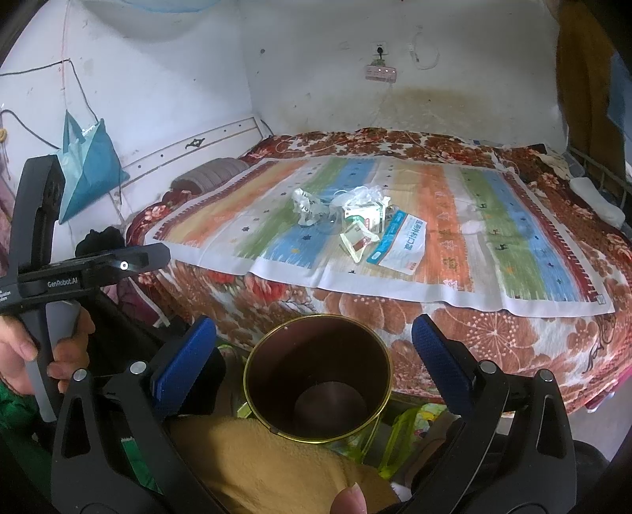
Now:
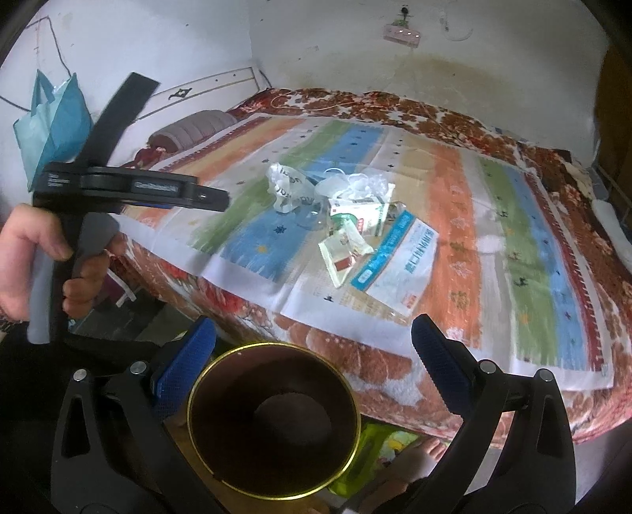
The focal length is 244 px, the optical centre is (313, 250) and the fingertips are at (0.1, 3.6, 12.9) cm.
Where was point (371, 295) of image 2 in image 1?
[383, 266]
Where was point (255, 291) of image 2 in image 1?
[295, 277]
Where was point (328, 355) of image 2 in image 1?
[357, 315]
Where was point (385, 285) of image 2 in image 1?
[391, 259]
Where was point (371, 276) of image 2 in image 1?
[381, 255]
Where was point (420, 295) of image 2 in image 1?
[419, 262]
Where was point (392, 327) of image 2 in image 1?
[401, 283]
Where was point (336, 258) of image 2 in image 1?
[353, 242]
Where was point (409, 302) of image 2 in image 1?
[411, 266]
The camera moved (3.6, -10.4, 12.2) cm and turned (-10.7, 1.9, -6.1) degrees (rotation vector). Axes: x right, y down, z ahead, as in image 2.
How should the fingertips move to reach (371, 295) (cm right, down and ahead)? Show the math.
Same point in image 1: (383, 266)
Lens distortion: small
Without the rotation = (383, 266) rotated by (10.7, -1.9, 6.1) degrees = (375, 227)
Shift in y = 227 - 295 = -68 px
Pixels from centre = 227 - 250 = -23 px
Depth = (focal length * move down - pixels from centre * move ahead) / shift = (244 * (-10.4) - (-23) * 12.2) / (-68) = (-2537.6 - (-280.6)) / (-68) = -2257 / (-68) = 33.2 cm
Right of the camera ~ 8.2 cm
Down from the camera ~ 6.5 cm
From the fingertips = (right, down, depth) - fingertips = (8.2, 6.5, 33.2) - (0.1, 3.6, 12.9) = (8.1, 2.9, 20.3) cm
Between the fingers? no
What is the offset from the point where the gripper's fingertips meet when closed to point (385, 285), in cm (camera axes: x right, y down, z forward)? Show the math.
Same point in image 1: (391, 259)
Lens distortion: small
Without the rotation = (391, 259) rotated by (10.7, -1.9, 6.1) degrees = (384, 221)
Shift in y = 221 - 285 = -64 px
Pixels from centre = 221 - 250 = -29 px
Depth = (focal length * move down - pixels from centre * move ahead) / shift = (244 * (-10.4) - (-29) * 12.2) / (-64) = (-2537.6 - (-353.8)) / (-64) = -2183.8 / (-64) = 34.1 cm
Right of the camera ~ 10.5 cm
Down from the camera ~ 5.1 cm
From the fingertips = (right, down, depth) - fingertips = (10.5, 5.1, 34.1) - (0.1, 3.6, 12.9) = (10.4, 1.5, 21.2) cm
Between the fingers? no
